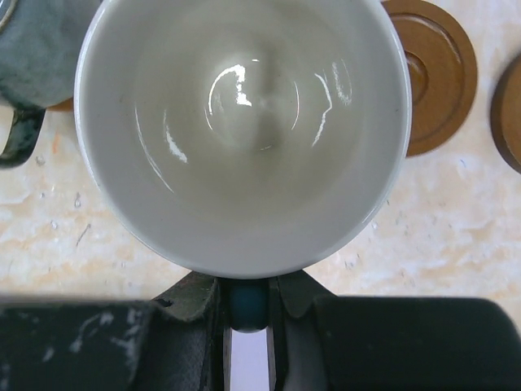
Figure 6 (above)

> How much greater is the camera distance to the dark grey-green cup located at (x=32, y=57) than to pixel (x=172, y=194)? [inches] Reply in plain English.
By about 1.5 inches.
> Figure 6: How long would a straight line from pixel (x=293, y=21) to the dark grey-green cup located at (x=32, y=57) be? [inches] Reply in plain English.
Approximately 5.0 inches.
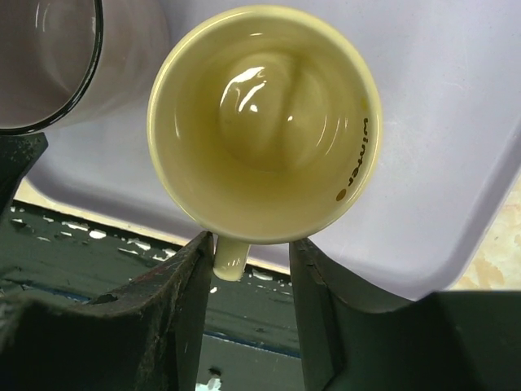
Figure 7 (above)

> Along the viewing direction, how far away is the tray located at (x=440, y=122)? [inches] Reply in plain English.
7.6 inches or so.
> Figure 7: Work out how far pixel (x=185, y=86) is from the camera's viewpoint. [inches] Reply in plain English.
4.7 inches or so.
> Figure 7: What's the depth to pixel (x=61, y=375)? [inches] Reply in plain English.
Pixel (x=61, y=375) sits about 1.7 inches away.
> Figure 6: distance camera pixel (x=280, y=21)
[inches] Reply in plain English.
Roughly 4.2 inches from the viewpoint.
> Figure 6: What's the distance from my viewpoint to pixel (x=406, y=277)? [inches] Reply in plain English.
Its depth is about 9.9 inches.
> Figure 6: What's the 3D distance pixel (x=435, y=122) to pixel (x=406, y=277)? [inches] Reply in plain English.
They're about 4.7 inches apart.
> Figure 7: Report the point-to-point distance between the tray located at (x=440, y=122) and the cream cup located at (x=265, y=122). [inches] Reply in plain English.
Looks like 4.5 inches.
